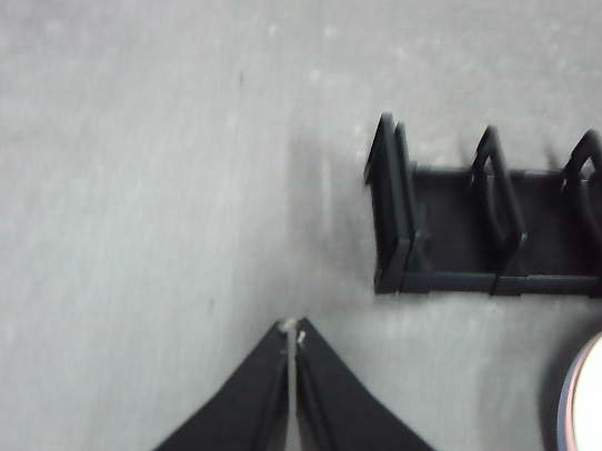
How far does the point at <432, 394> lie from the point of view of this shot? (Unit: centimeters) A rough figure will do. Its depth is about 36 centimeters.
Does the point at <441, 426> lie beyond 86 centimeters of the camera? no
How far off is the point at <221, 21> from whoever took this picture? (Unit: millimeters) About 571 millimeters from the camera.
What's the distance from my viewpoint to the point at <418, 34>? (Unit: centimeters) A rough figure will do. Looks like 58 centimeters.
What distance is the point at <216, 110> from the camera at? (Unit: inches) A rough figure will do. It's 19 inches away.
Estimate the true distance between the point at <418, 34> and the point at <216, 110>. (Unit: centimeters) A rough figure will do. Roughly 26 centimeters.
